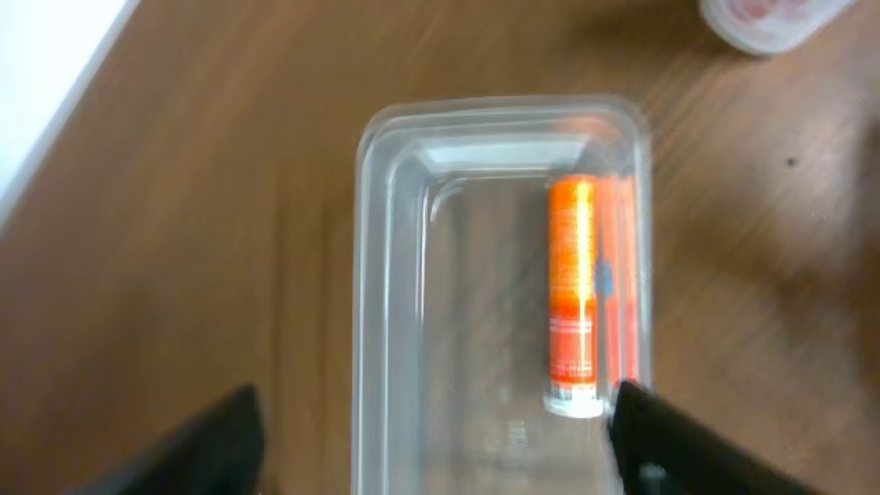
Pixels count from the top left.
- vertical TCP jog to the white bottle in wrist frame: up 0.075 meters
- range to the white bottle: 0.269 meters
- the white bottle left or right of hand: right
